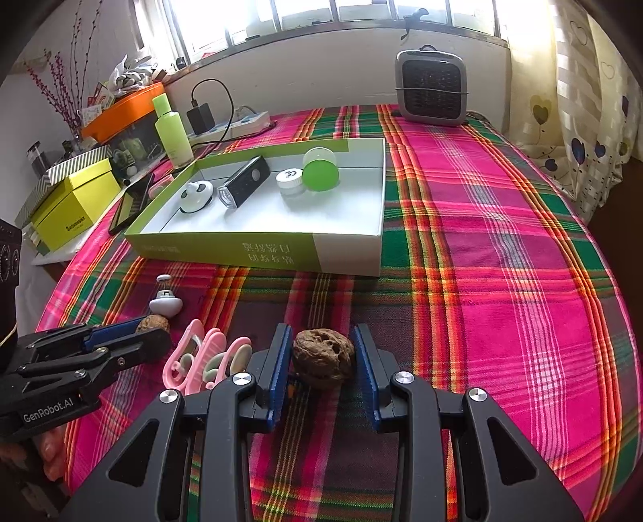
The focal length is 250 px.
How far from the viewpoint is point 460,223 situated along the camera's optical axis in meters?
0.171

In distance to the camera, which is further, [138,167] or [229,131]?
[138,167]

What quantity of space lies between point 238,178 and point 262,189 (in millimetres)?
32

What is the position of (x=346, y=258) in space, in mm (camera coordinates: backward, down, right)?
(-146, -7, 16)

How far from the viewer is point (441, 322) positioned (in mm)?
126

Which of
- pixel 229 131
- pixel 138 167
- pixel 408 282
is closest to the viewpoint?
pixel 408 282

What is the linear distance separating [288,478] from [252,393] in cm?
5.9

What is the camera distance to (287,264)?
0.164 meters

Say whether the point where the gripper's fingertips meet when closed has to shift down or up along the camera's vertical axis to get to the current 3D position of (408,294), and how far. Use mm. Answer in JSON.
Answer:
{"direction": "up", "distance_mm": 21}

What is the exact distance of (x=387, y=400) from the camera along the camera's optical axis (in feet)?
0.232

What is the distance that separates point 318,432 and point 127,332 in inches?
5.70

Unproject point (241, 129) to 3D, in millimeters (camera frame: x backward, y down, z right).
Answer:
(-416, -277, -154)

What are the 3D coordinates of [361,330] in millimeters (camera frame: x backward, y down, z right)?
(-111, 28, 19)

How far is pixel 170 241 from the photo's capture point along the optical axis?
0.579 feet

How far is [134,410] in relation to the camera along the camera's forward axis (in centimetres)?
11.4

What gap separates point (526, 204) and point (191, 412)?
295mm

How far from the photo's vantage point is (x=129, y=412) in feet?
0.369

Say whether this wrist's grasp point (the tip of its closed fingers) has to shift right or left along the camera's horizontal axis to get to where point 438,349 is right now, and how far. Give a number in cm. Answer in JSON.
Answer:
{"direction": "right", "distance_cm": 6.2}

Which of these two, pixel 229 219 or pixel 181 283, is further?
pixel 229 219

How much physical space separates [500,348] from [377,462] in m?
0.090

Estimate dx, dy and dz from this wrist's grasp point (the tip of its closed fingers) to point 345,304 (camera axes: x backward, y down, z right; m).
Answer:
(-0.017, -0.015, 0.014)

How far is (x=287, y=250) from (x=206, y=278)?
7.7 cm

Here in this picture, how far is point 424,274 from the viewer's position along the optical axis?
14.9 cm

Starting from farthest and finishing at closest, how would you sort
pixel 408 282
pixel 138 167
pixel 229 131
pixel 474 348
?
pixel 138 167
pixel 229 131
pixel 408 282
pixel 474 348

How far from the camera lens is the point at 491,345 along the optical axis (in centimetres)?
10.9

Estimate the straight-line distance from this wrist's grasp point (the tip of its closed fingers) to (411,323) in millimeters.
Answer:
51

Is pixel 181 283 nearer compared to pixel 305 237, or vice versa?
pixel 305 237
